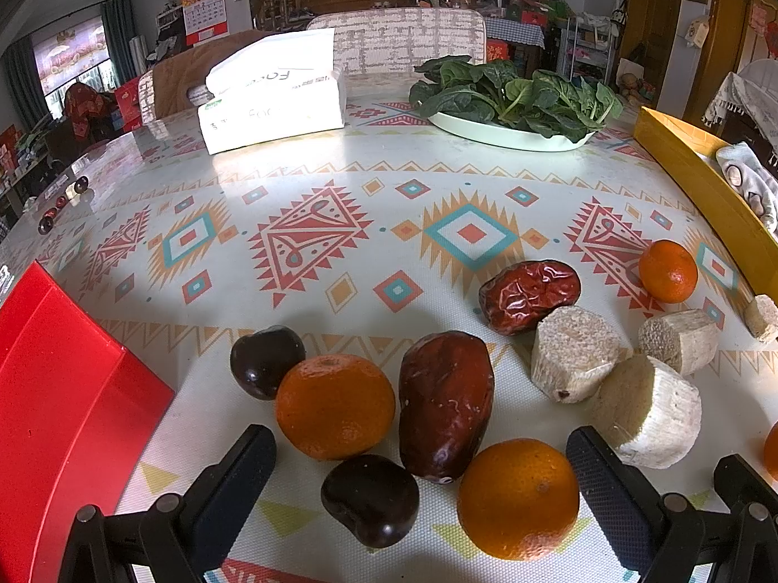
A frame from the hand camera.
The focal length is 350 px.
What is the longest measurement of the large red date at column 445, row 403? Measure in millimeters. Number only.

46

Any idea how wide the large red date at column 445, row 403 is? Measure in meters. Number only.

0.028

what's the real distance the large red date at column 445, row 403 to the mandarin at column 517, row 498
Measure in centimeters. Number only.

3.4

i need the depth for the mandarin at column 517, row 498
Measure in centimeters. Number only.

7.6

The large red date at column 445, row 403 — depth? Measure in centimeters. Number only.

9.5

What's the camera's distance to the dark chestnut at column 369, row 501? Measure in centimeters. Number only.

8.1

